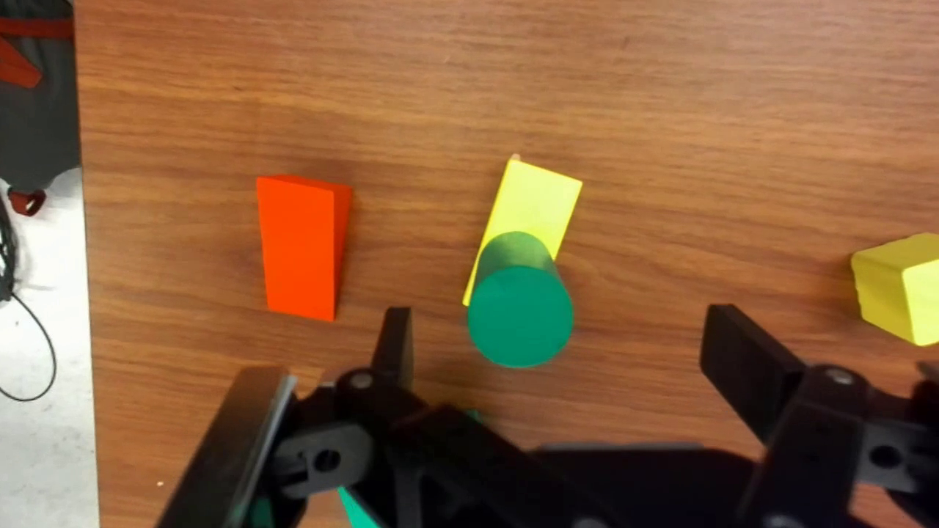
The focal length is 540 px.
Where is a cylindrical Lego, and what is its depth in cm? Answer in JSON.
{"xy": [519, 316], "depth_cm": 15.6}
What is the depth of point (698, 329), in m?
0.226
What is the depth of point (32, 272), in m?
1.193
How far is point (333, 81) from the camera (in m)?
0.221
